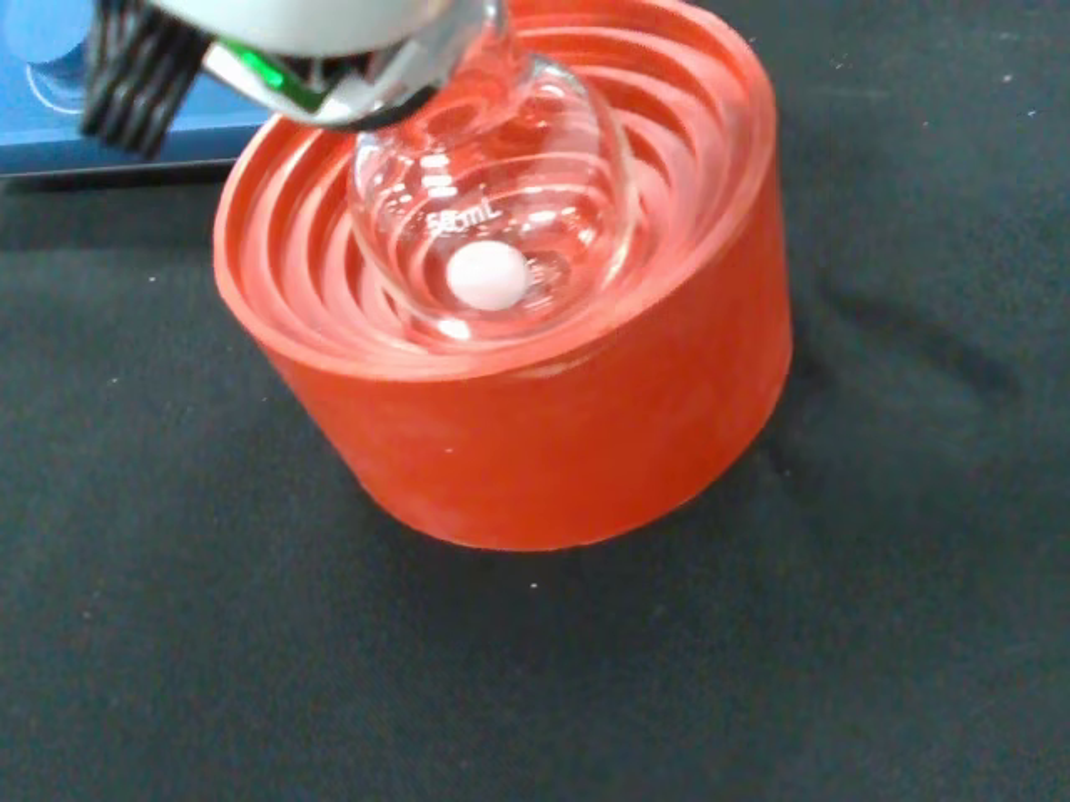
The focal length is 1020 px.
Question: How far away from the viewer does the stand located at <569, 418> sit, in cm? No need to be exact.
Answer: 15 cm

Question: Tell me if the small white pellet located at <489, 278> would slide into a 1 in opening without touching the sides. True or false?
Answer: true

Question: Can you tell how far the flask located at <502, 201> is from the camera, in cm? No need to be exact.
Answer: 16 cm

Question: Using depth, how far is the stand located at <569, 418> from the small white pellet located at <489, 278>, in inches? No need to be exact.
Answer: 1 in

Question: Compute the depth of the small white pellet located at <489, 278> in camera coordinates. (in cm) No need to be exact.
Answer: 16 cm

